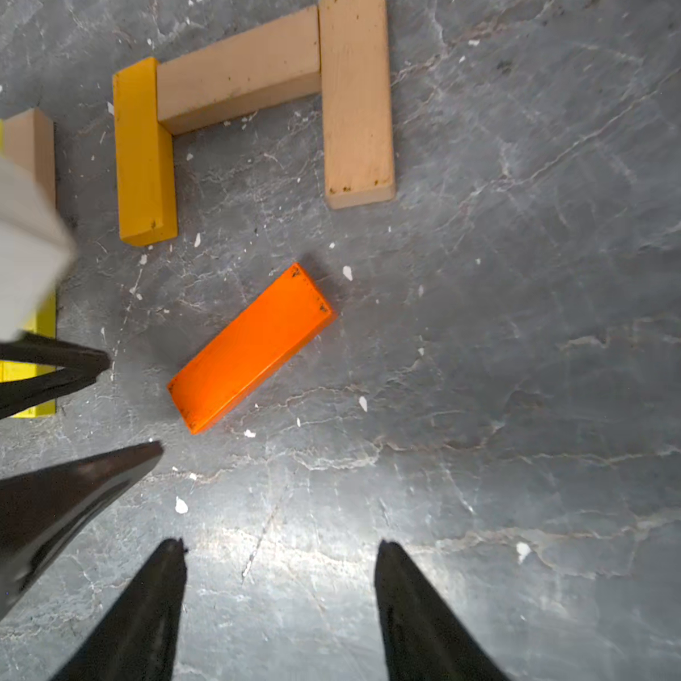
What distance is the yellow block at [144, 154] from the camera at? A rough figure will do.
roughly 21 centimetres

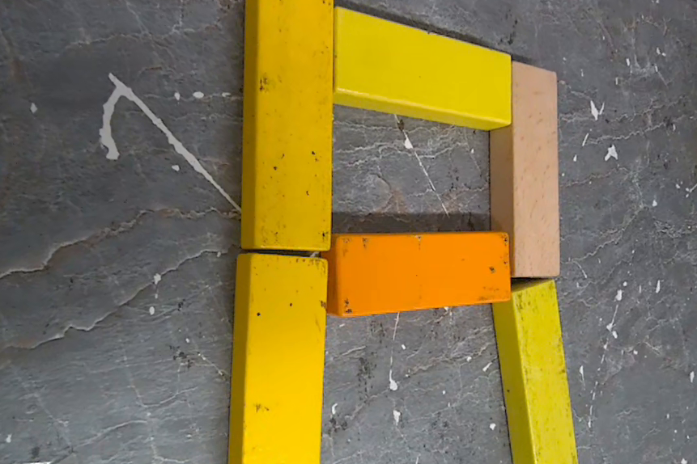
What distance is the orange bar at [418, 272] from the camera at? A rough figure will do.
roughly 21 centimetres

